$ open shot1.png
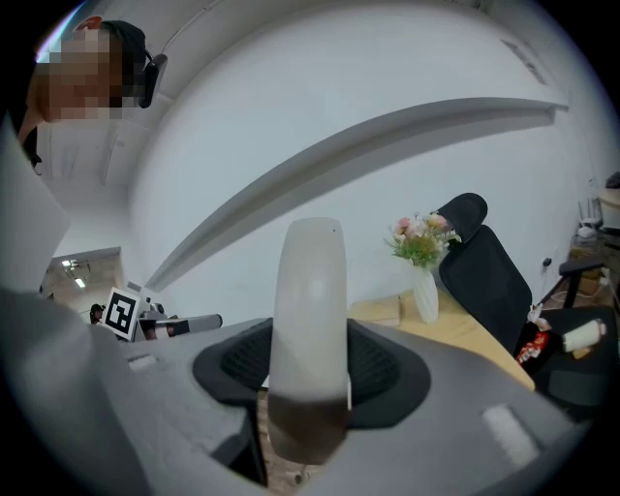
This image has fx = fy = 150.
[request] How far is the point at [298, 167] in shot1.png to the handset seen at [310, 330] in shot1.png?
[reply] My estimate is 722 mm.
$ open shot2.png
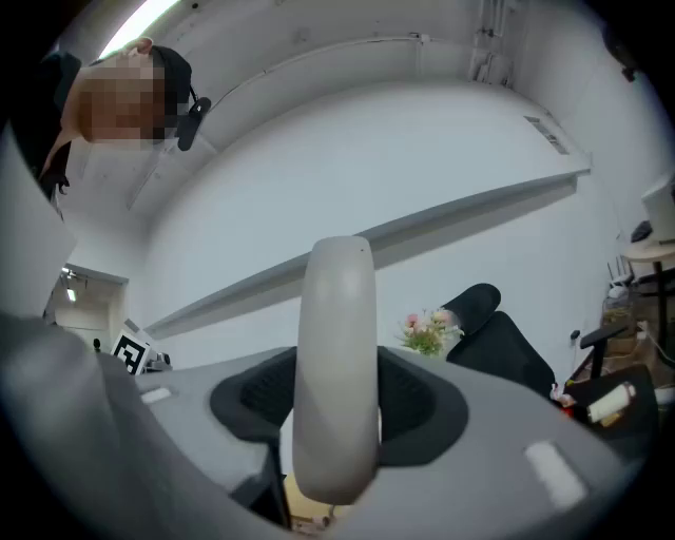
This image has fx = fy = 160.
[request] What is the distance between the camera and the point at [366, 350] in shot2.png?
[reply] Looks like 94 mm.
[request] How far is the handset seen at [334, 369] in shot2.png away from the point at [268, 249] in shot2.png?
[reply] Roughly 845 mm in a straight line.
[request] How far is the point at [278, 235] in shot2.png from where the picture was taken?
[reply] Close to 826 mm.
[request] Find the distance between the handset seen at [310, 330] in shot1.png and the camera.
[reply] 87 mm from the camera.
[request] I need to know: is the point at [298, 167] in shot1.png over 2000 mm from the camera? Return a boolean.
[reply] false
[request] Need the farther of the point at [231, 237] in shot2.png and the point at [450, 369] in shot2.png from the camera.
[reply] The point at [231, 237] in shot2.png sits farther back.
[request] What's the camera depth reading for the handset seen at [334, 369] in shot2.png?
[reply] I'd estimate 85 mm.
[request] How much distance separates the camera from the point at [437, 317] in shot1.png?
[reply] Maybe 378 mm.
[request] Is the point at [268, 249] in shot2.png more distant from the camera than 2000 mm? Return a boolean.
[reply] false
